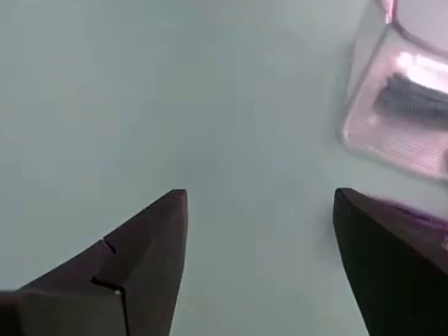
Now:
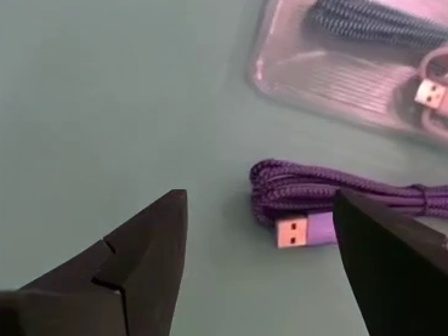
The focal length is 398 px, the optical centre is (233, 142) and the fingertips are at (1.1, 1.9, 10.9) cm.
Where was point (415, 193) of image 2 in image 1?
out of view
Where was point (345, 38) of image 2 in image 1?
[409, 113]
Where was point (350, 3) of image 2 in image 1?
[412, 87]
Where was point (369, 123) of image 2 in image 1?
[427, 174]
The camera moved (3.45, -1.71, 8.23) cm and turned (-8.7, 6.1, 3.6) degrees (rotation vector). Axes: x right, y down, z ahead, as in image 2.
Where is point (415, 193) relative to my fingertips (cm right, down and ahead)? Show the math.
Match in image 1: out of view, so can't triangulate
Depth ≈ 16.7 cm
Right of the camera = (x - centre x) * depth / focal length = (415 - 233) * 16.7 / 398 = 7.6 cm
Down from the camera = (y - centre y) * depth / focal length = (193 - 142) * 16.7 / 398 = 2.1 cm
From the fingertips = (right, down, depth) - fingertips = (7.6, 2.1, 16.7) - (1.1, 1.9, 10.9) = (6.5, 0.2, 5.8) cm
Between the fingers? no
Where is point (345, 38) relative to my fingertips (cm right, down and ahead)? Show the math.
Match in image 1: (409, 113)
Lens distortion: small, but the parallax is too slight for a reliable depth
Depth ≈ 21.3 cm
Right of the camera = (x - centre x) * depth / focal length = (345 - 233) * 21.3 / 398 = 6.0 cm
Down from the camera = (y - centre y) * depth / focal length = (38 - 142) * 21.3 / 398 = -5.6 cm
From the fingertips = (right, down, depth) - fingertips = (6.0, -5.6, 21.3) - (1.1, 1.9, 10.9) = (4.9, -7.5, 10.4) cm
Between the fingers? no
